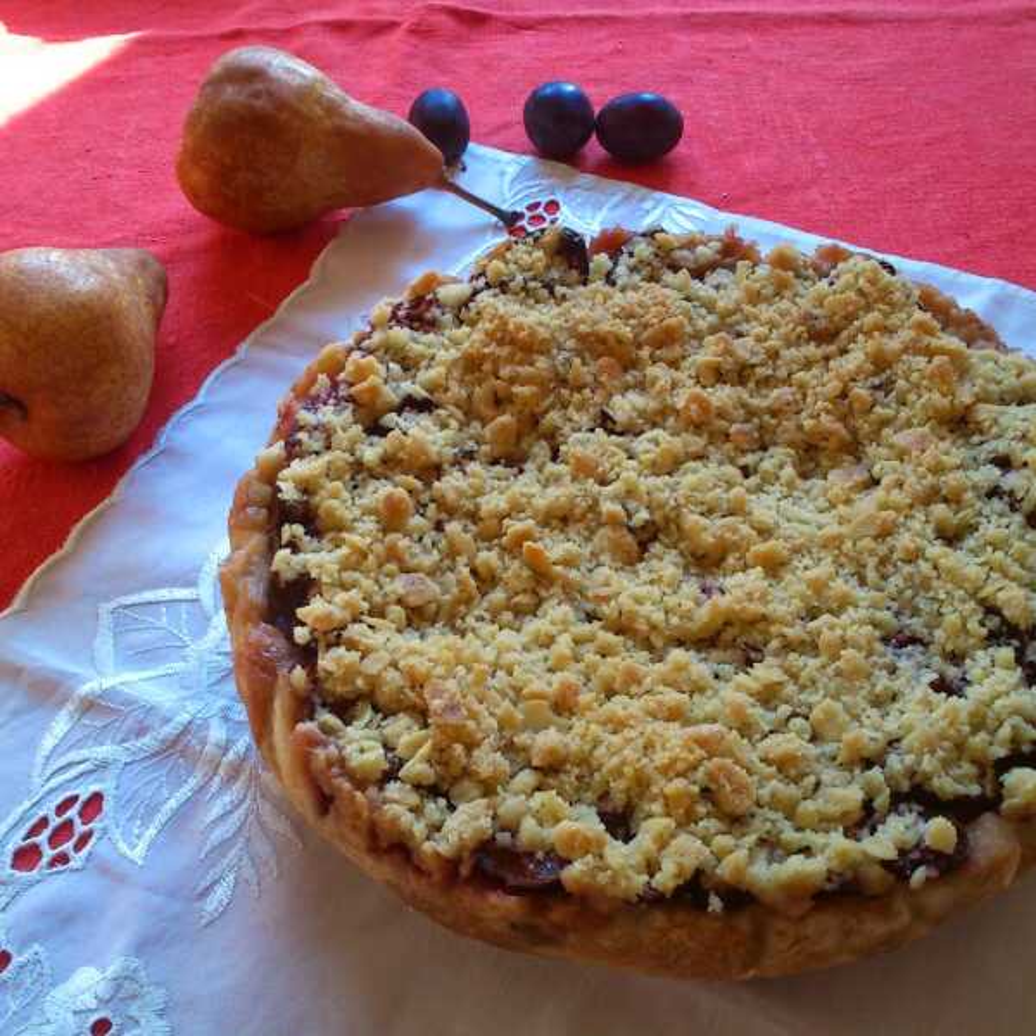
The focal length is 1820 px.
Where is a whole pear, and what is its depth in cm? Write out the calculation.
Pixel: (290, 144)
Edge pixels: (183, 130), (439, 164)
Size in pixels = sqrt((439 - 183)^2 + (164 - 130)^2) = 258 px
Real size: about 9.8 cm
Depth = focal length * real size / size in pixels = 1820 * 9.8 / 258 = 69.1 cm
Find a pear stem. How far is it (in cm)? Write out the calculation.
Pixel: (480, 202)
Edge pixels: (439, 182), (517, 221)
Size in pixels = sqrt((517 - 439)^2 + (221 - 182)^2) = 87 px
Real size: about 3.4 cm
Depth = focal length * real size / size in pixels = 1820 * 3.4 / 87 = 71.1 cm
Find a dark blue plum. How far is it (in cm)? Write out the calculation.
Pixel: (639, 126)
Edge pixels: (598, 130), (682, 123)
Size in pixels = sqrt((682 - 598)^2 + (130 - 123)^2) = 84 px
Real size: about 3.4 cm
Depth = focal length * real size / size in pixels = 1820 * 3.4 / 84 = 73.7 cm
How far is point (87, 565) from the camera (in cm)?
61.4
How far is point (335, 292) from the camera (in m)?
0.690
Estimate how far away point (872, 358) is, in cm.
58.7
